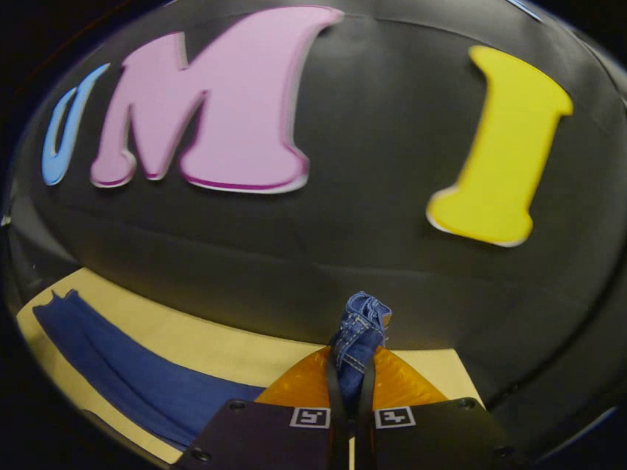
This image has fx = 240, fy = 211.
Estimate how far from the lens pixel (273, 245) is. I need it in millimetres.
254
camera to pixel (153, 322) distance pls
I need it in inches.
13.3
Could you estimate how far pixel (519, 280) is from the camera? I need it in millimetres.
243
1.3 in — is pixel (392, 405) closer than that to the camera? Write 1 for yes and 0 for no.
0
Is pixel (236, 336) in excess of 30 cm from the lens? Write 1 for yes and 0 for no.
1
